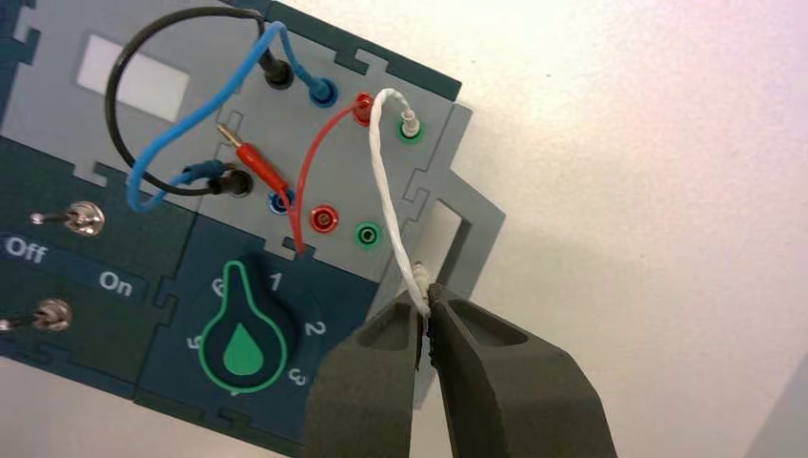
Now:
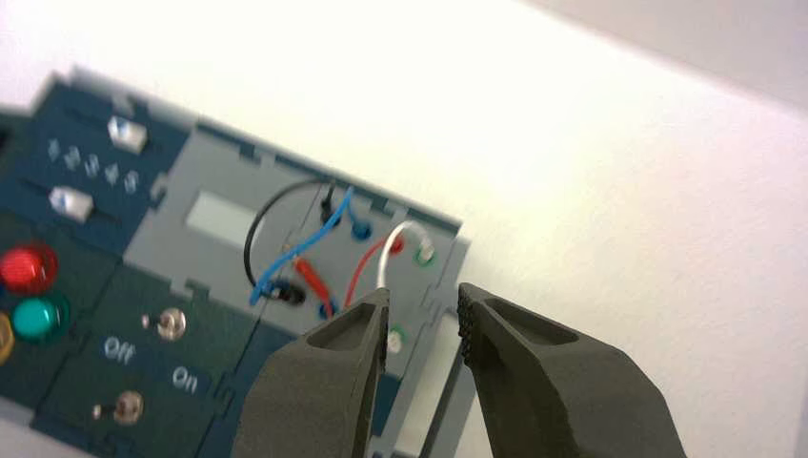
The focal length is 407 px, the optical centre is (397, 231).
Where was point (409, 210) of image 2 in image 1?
[389, 65]
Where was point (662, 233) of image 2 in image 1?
[724, 97]
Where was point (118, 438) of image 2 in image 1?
[52, 348]
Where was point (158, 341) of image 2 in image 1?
[73, 240]
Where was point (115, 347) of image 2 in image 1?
[21, 249]
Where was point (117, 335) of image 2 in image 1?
[21, 235]
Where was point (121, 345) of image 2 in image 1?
[28, 247]
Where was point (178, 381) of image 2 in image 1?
[108, 287]
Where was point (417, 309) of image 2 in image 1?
[398, 201]
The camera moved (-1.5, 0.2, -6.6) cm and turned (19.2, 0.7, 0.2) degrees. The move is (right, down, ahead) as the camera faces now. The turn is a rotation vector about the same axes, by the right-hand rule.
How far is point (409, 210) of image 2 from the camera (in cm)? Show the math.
Same point in image 1: (389, 65)
Lens distortion: small
Without the rotation = (389, 65) rotated by (-19.2, -0.7, -0.2) degrees = (384, 210)
Parallax in x = 384 − 409 = -25 px
Pixels from centre = 384 − 397 = -13 px
Depth = (focal length × move right − pixels from centre × move ahead) / parallax = (407 × (-1.5) − (-13) × (-6.6)) / (-25) = (-610.5 − 85.8) / (-25) = -696.3 / (-25) = 27.9 cm
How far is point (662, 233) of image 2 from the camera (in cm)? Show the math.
Same point in image 1: (724, 97)
Lens distortion: small
Without the rotation = (724, 97) rotated by (-19.2, -0.7, -0.2) degrees = (700, 237)
Parallax in x = 700 − 662 = 38 px
Pixels from centre = 700 − 397 = 303 px
Depth = (focal length × move right − pixels from centre × move ahead) / parallax = (407 × (-1.5) − 303 × (-6.6)) / 38 = (-610.5 − (-1999.8)) / 38 = 1389.3 / 38 = 36.6 cm
